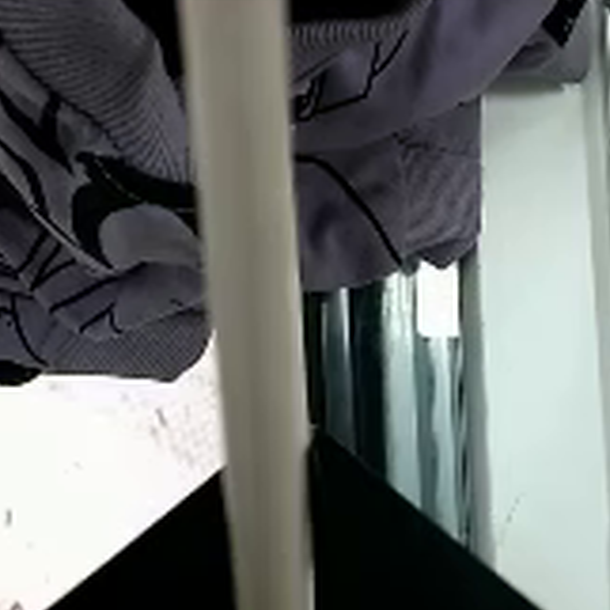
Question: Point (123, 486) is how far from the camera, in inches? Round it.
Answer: It's 13 in away.

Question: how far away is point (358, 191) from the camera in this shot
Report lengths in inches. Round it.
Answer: About 14 in from the camera.

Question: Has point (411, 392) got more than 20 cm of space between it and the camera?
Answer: yes

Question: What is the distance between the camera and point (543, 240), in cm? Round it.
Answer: About 41 cm.

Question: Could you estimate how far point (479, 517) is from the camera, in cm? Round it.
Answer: That's 39 cm.

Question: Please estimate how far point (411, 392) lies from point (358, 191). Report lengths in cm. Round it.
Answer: It comes to 9 cm.

